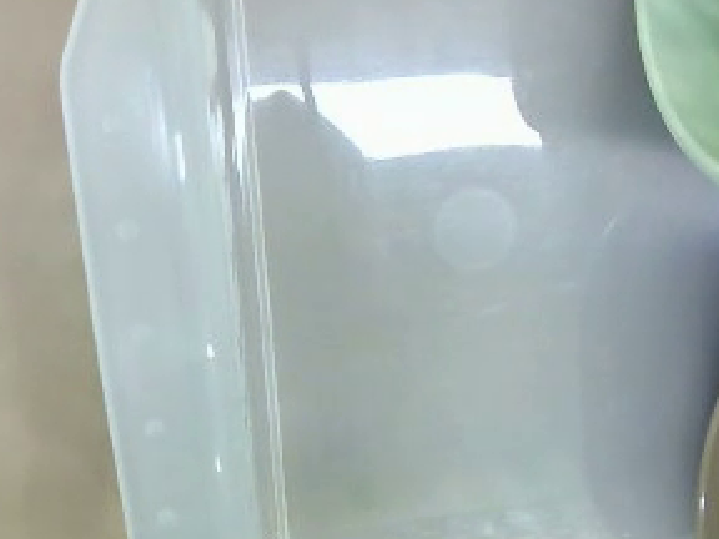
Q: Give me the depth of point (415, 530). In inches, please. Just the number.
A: 7.6
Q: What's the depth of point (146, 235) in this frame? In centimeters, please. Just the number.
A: 7.9
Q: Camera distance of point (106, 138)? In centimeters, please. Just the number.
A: 7.7
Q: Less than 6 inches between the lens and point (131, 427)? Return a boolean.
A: true
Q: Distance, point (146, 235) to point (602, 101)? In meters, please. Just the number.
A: 0.120
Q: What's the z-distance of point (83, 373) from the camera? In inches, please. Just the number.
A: 6.5
